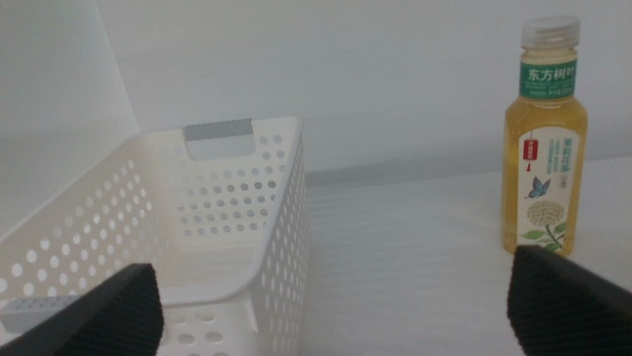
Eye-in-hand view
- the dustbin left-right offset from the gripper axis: 7.8 centimetres to the left
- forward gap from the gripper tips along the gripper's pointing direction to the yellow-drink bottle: 24.3 centimetres
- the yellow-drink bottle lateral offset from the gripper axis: 18.0 centimetres to the right
